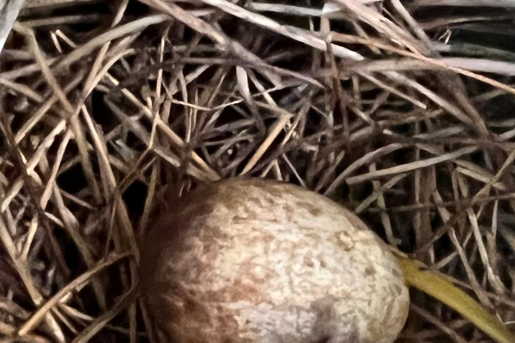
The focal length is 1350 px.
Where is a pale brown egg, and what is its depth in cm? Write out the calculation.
Pixel: (268, 276)
Endpoints: (141, 263), (406, 293)
Span in pixels = sqrt((406 - 141)^2 + (293 - 263)^2) = 267 px
Physical span ≈ 2.5 cm
Depth = focal length * physical span / span in pixels = 1350 * 2.5 / 267 = 12.6 cm
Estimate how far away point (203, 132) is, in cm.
13.5
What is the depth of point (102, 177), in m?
0.133
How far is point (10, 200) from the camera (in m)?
0.127
